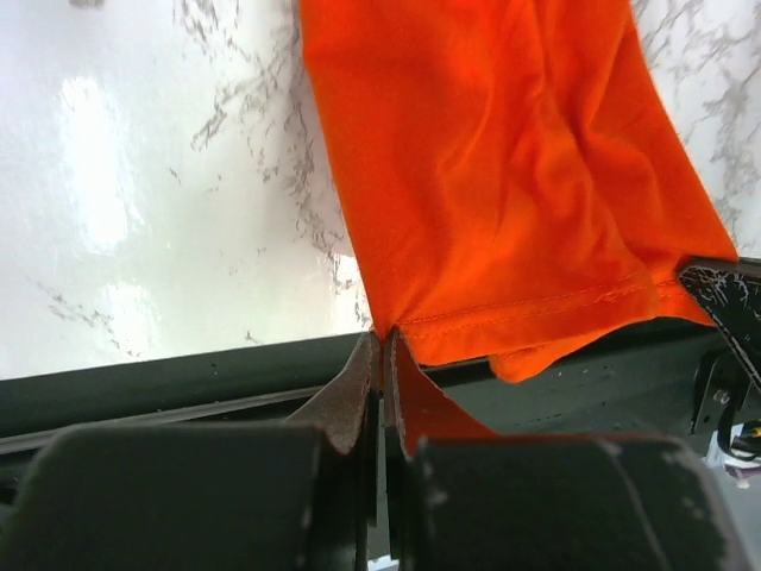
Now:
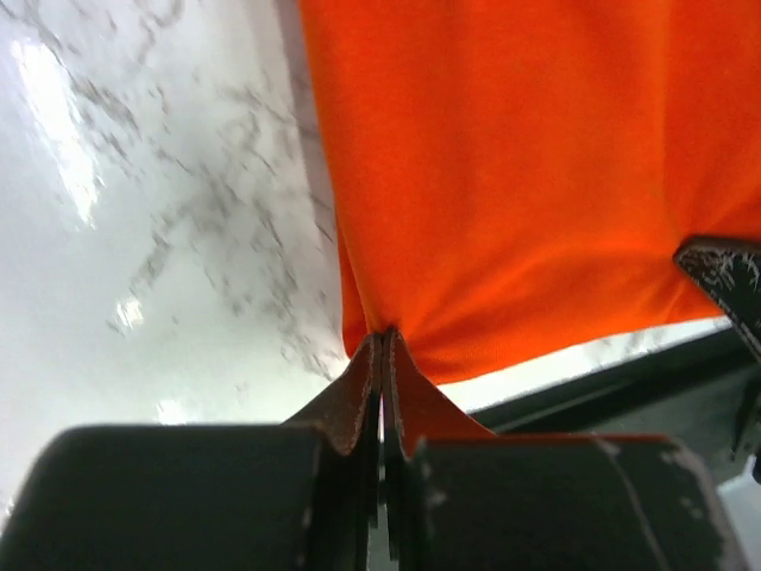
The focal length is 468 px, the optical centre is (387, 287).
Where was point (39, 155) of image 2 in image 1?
[149, 28]
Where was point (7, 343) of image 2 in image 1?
[97, 170]
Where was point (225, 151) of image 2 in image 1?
[274, 48]
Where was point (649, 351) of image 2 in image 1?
hidden
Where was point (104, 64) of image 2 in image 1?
out of view
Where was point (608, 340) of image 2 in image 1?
hidden
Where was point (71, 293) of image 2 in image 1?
[149, 138]
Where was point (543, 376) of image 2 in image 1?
hidden
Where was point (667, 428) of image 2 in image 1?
[629, 386]
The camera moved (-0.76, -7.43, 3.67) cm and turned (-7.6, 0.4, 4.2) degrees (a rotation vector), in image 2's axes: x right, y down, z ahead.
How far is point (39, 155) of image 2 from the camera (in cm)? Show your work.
Match in image 1: (149, 28)
Lens distortion: small
With the camera's turn undone = (149, 28) rotated by (7.6, -0.4, -4.2) degrees = (102, -40)
Disparity in y = -40 - 155 = -195 px
Pixels from centre = -40 - 287 = -327 px
Depth = (focal length × move down - pixels from centre × move ahead) / disparity = (468 × (-7.43) - (-327) × 3.67) / (-195) = (-3477.24 - (-1200.09)) / (-195) = -2277.15 / (-195) = 11.7 cm
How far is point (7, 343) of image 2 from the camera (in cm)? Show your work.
Match in image 1: (97, 170)
Lens distortion: small
With the camera's turn undone = (97, 170) rotated by (7.6, -0.4, -4.2) degrees = (70, 124)
Disparity in y = 124 - 343 = -219 px
Pixels from centre = 124 - 287 = -163 px
Depth = (focal length × move down - pixels from centre × move ahead) / disparity = (468 × (-7.43) - (-163) × 3.67) / (-219) = (-3477.24 - (-598.21)) / (-219) = -2879.03 / (-219) = 13.1 cm
